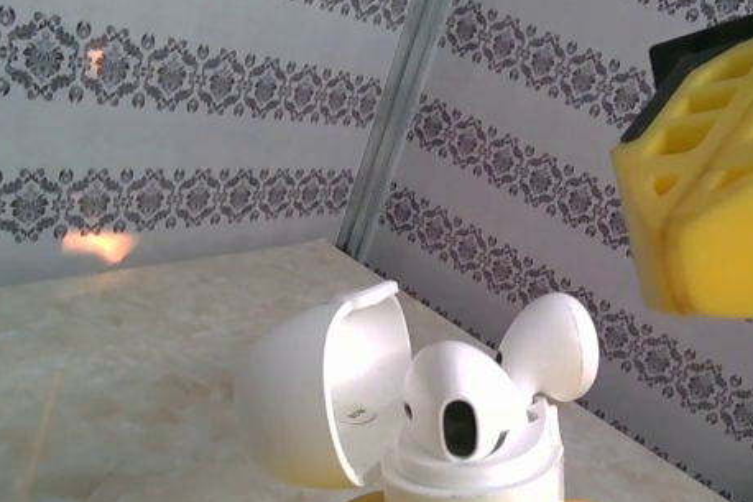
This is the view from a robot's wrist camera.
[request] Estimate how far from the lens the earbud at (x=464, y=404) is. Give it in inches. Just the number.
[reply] 3
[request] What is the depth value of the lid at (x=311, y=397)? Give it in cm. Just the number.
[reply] 7
